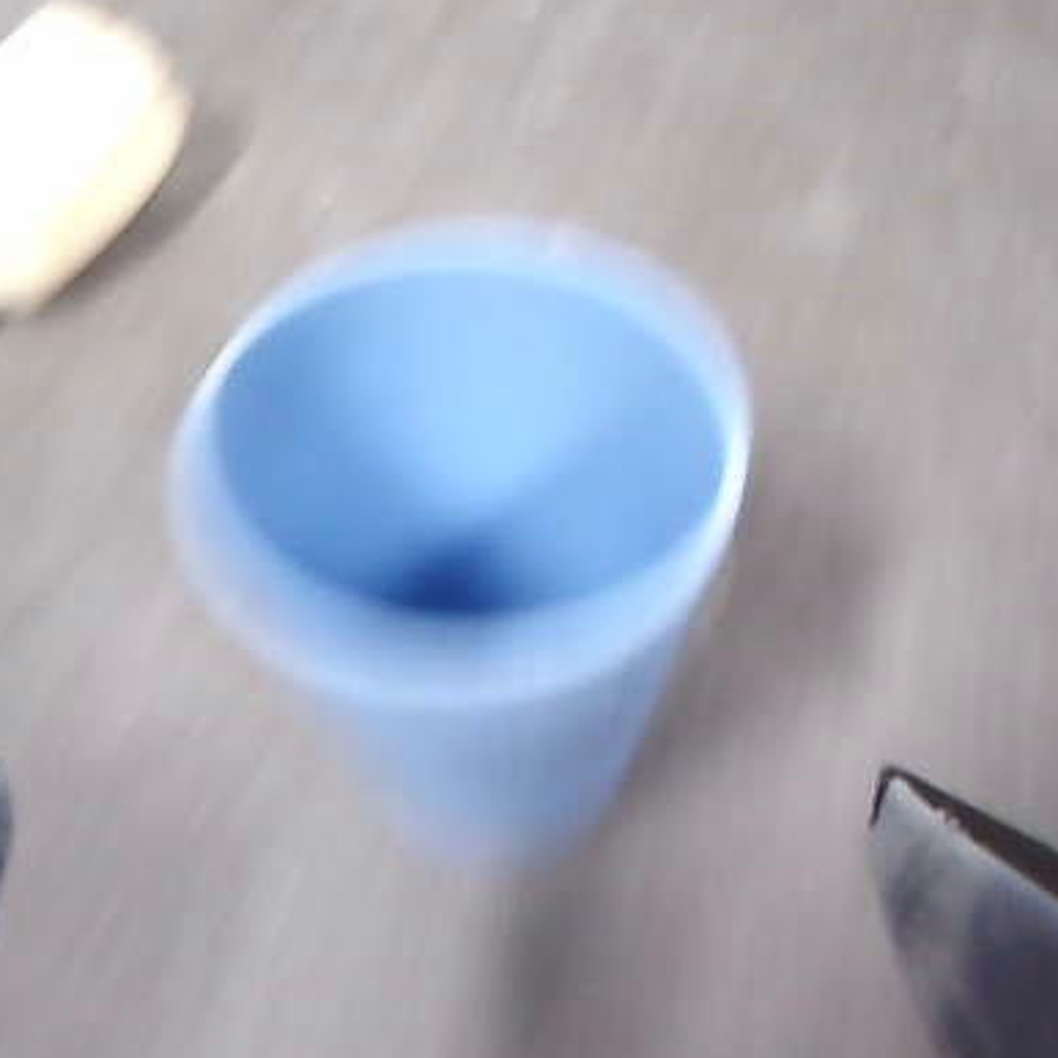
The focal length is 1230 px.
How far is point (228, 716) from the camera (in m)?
0.276
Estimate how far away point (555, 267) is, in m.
0.194
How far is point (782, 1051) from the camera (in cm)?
22.8
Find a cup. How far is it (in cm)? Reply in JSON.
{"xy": [459, 464], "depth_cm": 22.2}
